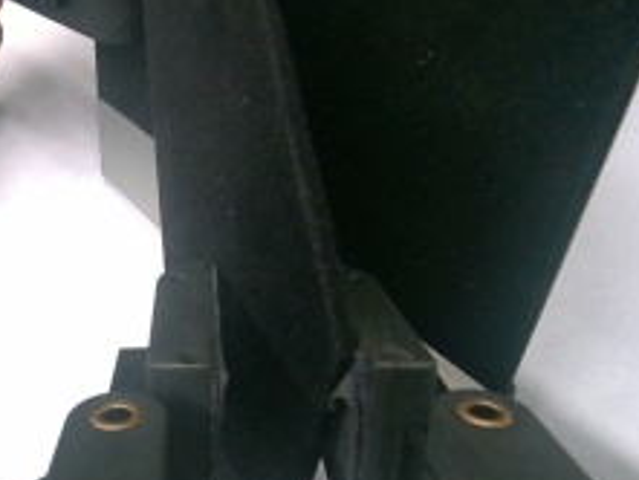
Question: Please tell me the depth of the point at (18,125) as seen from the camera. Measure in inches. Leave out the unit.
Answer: 9.9

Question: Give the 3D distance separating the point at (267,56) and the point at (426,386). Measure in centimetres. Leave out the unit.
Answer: 4.7

